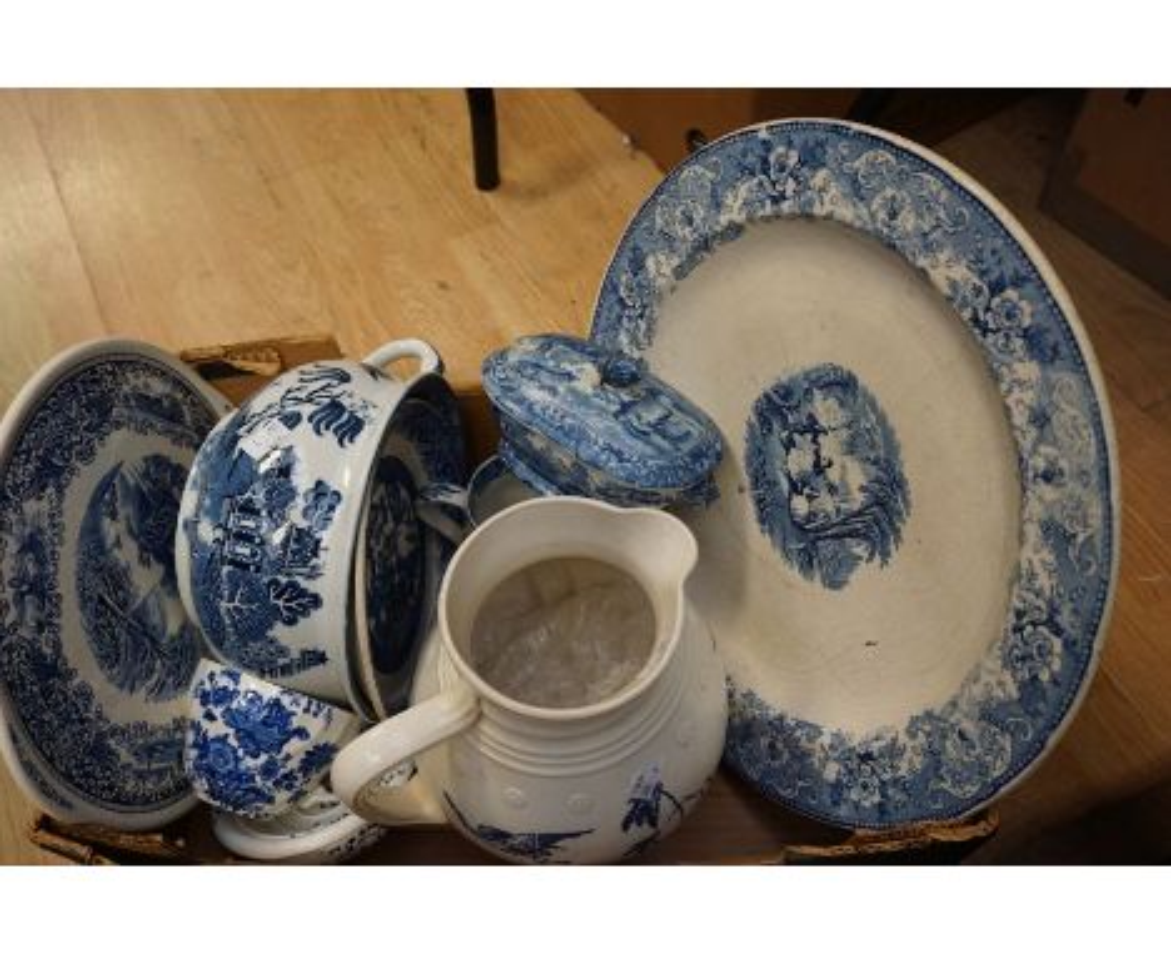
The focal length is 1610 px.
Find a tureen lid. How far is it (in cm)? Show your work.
Position in the image: (599, 416)
Edges: (484, 371), (716, 464)
Size in pixels = √((716 − 484)² + (464 − 371)²) = 250 px
Real size ≈ 15.4 cm
Depth = focal length × real size ÷ size in pixels = 1610 × 15.4 ÷ 250 = 99.2 cm
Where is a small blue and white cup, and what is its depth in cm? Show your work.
Position in the image: (258, 742)
Edges: (188, 727), (336, 754)
Size in pixels = √((336 − 188)² + (754 − 727)²) = 150 px
Real size ≈ 9.4 cm
Depth = focal length × real size ÷ size in pixels = 1610 × 9.4 ÷ 150 = 100.9 cm
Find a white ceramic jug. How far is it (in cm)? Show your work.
Position in the image: (551, 749)
Edges: (391, 824), (696, 554)
Size in pixels = √((696 − 391)² + (824 − 554)²) = 407 px
Real size ≈ 22.7 cm
Depth = focal length × real size ÷ size in pixels = 1610 × 22.7 ÷ 407 = 89.8 cm
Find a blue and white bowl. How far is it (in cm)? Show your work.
Position in the image: (291, 519)
Edges: (251, 671), (334, 361)
Size in pixels = √((334 − 251)² + (671 − 361)²) = 321 px
Real size ≈ 19.5 cm
Depth = focal length × real size ÷ size in pixels = 1610 × 19.5 ÷ 321 = 97.8 cm
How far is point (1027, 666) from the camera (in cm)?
89.6
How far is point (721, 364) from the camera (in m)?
1.074
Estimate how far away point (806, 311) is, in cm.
100.6
